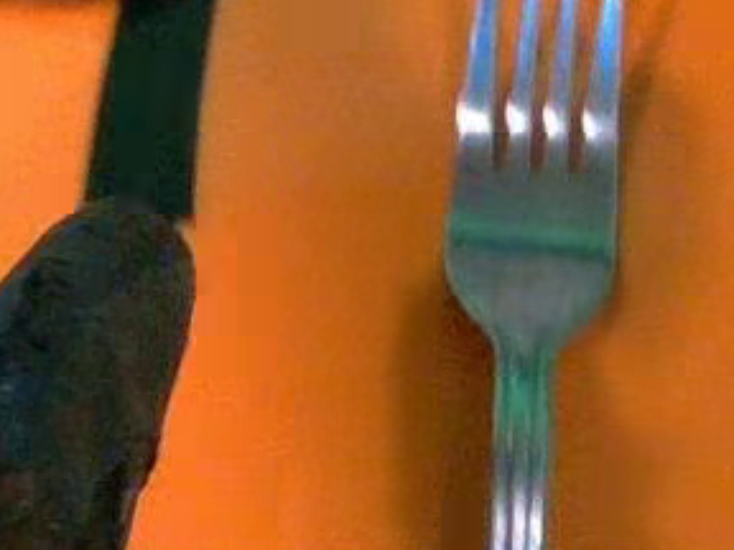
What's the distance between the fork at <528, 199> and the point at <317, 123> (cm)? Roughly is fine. I'd say 4 centimetres.
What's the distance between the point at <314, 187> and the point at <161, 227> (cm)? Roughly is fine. I'd say 6 centimetres.
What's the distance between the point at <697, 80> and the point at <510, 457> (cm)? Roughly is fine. I'd say 7 centimetres.
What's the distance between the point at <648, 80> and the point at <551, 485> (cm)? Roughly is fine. I'd say 6 centimetres.
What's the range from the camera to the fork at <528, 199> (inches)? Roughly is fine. Depth: 6 inches.
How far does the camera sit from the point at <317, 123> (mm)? The depth is 159 millimetres.
